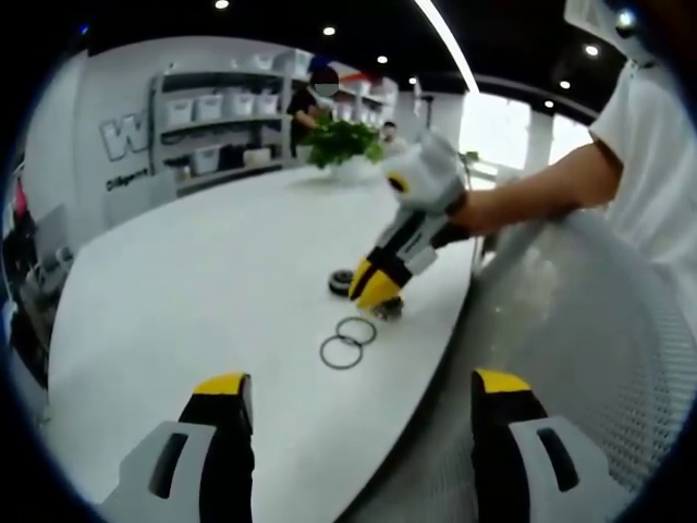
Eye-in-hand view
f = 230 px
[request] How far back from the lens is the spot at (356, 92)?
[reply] 2.85 m
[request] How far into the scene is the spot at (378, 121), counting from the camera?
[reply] 3.83 m
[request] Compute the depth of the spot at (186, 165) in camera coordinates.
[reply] 1.86 m
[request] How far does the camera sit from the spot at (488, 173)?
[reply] 2.64 m
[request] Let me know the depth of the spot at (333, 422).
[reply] 0.16 m
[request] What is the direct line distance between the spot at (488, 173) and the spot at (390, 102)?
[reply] 2.68 m
